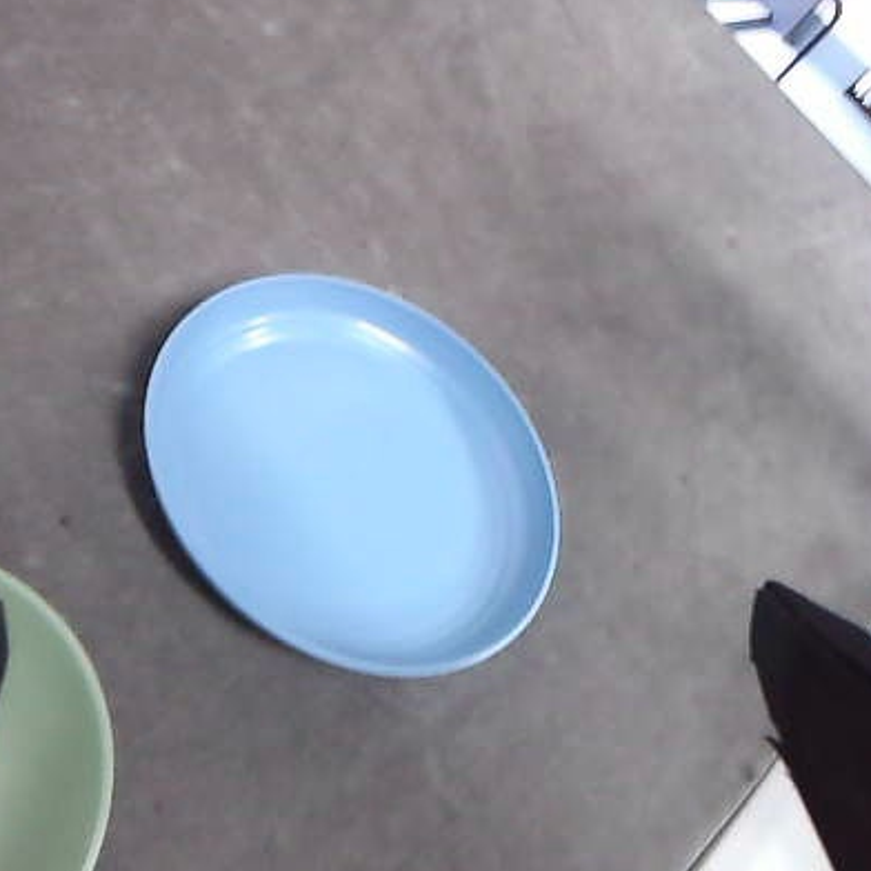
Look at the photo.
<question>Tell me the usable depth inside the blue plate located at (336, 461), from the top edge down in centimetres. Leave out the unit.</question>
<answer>1.9</answer>
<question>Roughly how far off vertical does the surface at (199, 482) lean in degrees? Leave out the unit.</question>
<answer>78</answer>
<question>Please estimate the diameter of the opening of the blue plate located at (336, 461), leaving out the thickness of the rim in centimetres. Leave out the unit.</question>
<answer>19.0</answer>
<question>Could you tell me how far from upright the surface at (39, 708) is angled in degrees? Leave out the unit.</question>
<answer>38</answer>
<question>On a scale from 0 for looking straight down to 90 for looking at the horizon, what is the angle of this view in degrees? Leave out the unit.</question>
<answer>45</answer>
